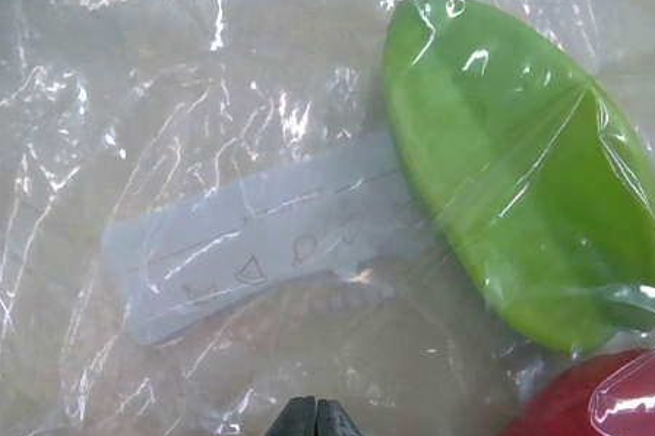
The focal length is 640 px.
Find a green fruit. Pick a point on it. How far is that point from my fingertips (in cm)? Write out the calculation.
Where the fingertips would meet: pixel (315, 406), depth ≈ 14.6 cm
Green fruit: pixel (522, 152), depth ≈ 13.4 cm
Ahead = object depth - fingertip depth = 13.4 - 14.6 = -1.2 cm
Right of the fingertips ≈ 4.4 cm
Down from the fingertips ≈ -5.6 cm
Total distance = sqrt(ahead^2 + right^2 + down^2) = sqrt((-1.2)^2 + 4.4^2 + (-5.6)^2) = 7.2 cm
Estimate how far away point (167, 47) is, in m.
0.186
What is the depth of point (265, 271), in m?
0.184
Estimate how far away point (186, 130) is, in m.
0.185
